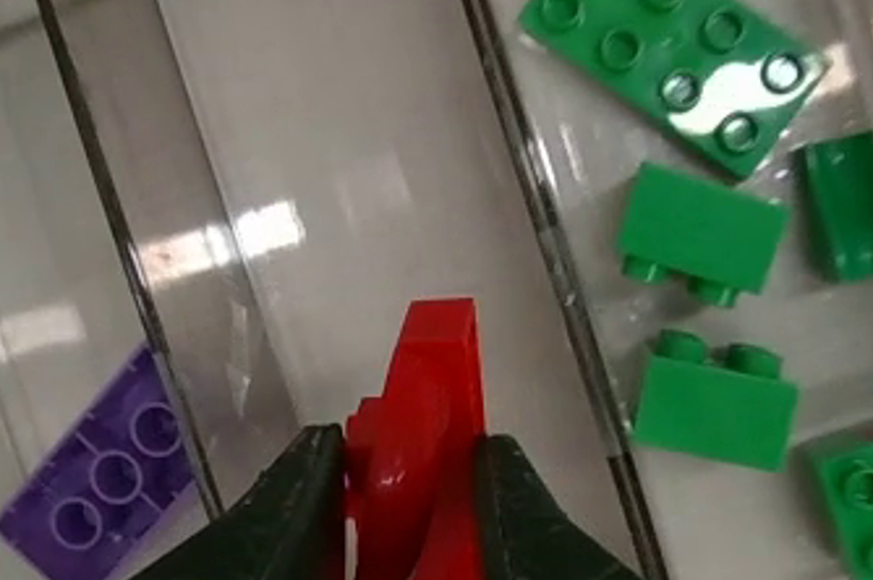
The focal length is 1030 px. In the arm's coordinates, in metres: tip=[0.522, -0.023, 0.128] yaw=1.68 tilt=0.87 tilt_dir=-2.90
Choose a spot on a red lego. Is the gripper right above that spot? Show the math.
Red lego: at (437, 563)
Spot straight below the gripper: (409, 452)
Error right in the image: about 0.004 m
Error up in the image: about -0.016 m
Image right, in the arm's axes = (cos(yaw), sin(yaw)) = (cos(1.68), sin(1.68)) = (-0.109, 0.994)
Image up, in the arm's axes = (-sin(yaw), cos(yaw)) = (-0.994, -0.109)
Move = error right * image right + error up * image up = 0.004 * (-0.109, 0.994) + (-0.016) * (-0.994, -0.109) = (0.015, 0.006) m
Goal = tip + move = (0.522, -0.023) + (0.015, 0.006) = (0.537, -0.017) m
Length of the move = sqrt(0.015^2 + 0.006^2) = 0.016 m
Lined up (within 0.02 m)? 0.016 < 0.02, so yes
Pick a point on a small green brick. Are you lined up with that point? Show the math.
Small green brick: at (625, 11)
Spot straight below the gripper: (409, 452)
Error right in the image: about 0.033 m
Error up in the image: about 0.087 m
Image right, in the arm's axes = (cos(yaw), sin(yaw)) = (cos(1.68), sin(1.68)) = (-0.109, 0.994)
Image up, in the arm's axes = (-sin(yaw), cos(yaw)) = (-0.994, -0.109)
Move = error right * image right + error up * image up = 0.033 * (-0.109, 0.994) + 0.087 * (-0.994, -0.109) = (-0.090, 0.023) m
Goal = tip + move = (0.522, -0.023) + (-0.090, 0.023) = (0.432, 0.000) m
Length of the move = sqrt((-0.090)^2 + 0.023^2) = 0.093 m
Lined up (within 0.02 m)? 0.093 >= 0.02, so no
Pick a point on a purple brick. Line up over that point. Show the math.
Purple brick: at (118, 471)
Spot straight below the gripper: (409, 452)
Error right in the image: about -0.087 m
Error up in the image: about -0.018 m
Image right, in the arm's axes = (cos(yaw), sin(yaw)) = (cos(1.68), sin(1.68)) = (-0.109, 0.994)
Image up, in the arm's axes = (-sin(yaw), cos(yaw)) = (-0.994, -0.109)
Move = error right * image right + error up * image up = -0.087 * (-0.109, 0.994) + (-0.018) * (-0.994, -0.109) = (0.027, -0.085) m
Goal = tip + move = (0.522, -0.023) + (0.027, -0.085) = (0.549, -0.108) m
Length of the move = sqrt(0.027^2 + (-0.085)^2) = 0.089 m
Lined up already (within 0.02 m)? 0.089 >= 0.02, so no
